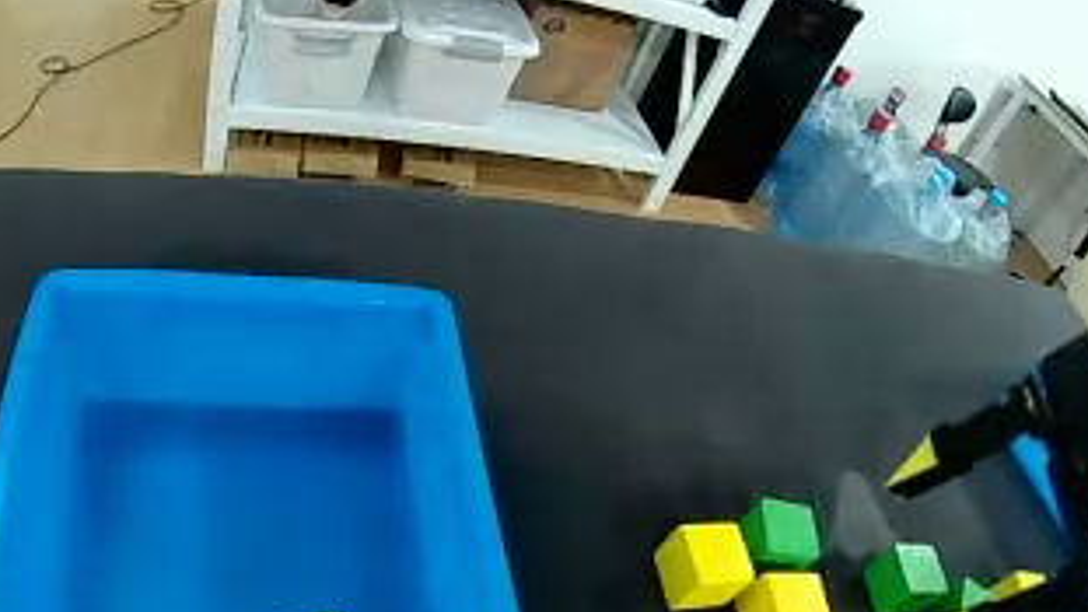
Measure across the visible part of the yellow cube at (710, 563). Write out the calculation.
Real size ≈ 3.9 cm
Edge pixels: (660, 571), (747, 559)
Size in pixels = √((747 - 660)² + (571 - 559)²) = 88 px
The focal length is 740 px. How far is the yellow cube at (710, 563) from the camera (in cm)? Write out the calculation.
Depth = focal length · real size / size in pixels = 740 · 3.9 / 88 = 32.8 cm
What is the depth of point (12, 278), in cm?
28.0
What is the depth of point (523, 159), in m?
1.767
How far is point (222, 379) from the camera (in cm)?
28.3
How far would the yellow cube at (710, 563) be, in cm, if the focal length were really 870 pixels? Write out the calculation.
Depth = focal length · real size / size in pixels = 870 · 3.9 / 88 = 38.6 cm
